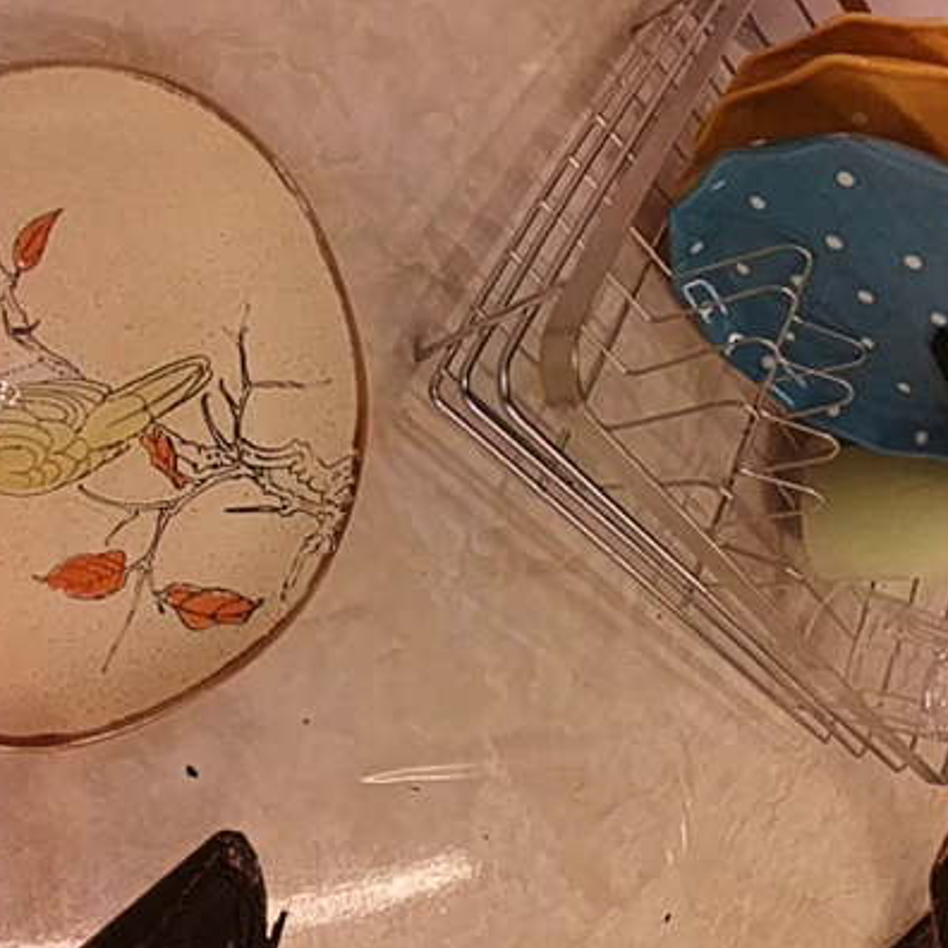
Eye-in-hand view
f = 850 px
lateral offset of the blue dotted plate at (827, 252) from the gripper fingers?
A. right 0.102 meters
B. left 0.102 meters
A
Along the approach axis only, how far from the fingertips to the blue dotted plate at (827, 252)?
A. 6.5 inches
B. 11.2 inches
B
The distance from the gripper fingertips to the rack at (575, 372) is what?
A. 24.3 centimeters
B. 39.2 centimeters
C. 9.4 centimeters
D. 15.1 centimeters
D
